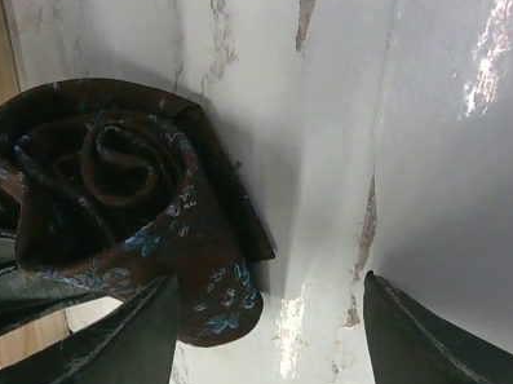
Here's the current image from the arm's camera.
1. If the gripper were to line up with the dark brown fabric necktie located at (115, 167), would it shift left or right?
left
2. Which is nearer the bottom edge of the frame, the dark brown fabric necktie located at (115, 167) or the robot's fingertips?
the robot's fingertips
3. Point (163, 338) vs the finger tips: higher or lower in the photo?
lower
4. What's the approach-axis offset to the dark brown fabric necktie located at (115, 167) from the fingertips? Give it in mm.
35 mm
